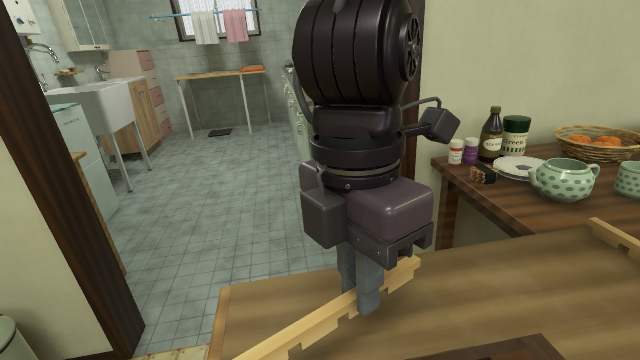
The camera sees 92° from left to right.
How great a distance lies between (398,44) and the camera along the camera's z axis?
17.2 cm

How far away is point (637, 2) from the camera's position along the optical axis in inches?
37.75

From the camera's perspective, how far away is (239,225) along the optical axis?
205.7 cm

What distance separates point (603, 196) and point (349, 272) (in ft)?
2.63

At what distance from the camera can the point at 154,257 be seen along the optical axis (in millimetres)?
1807

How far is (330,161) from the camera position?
205 mm

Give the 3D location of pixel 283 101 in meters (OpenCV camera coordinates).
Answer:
(-0.537, -1.154, 4.533)

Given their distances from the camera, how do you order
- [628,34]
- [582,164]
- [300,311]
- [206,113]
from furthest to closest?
[206,113]
[628,34]
[582,164]
[300,311]

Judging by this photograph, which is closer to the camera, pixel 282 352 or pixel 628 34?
pixel 282 352

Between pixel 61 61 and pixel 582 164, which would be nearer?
pixel 582 164

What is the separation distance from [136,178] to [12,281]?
2114mm

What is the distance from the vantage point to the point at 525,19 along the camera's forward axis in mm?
927

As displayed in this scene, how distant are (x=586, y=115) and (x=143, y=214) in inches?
102.60

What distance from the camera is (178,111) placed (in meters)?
4.37

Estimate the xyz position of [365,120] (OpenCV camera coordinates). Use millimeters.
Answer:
(29, -39, 200)

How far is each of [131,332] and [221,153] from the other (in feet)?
7.94

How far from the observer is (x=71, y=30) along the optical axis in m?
2.86

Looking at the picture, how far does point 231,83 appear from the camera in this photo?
4323 millimetres

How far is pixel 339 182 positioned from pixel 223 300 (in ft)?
0.90

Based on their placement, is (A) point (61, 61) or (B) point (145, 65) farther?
(B) point (145, 65)

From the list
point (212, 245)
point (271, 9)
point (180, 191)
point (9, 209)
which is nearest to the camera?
point (9, 209)

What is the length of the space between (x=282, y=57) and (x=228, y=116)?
114.5 centimetres

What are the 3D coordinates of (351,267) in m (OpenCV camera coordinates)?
(0.029, 0.079, 0.279)
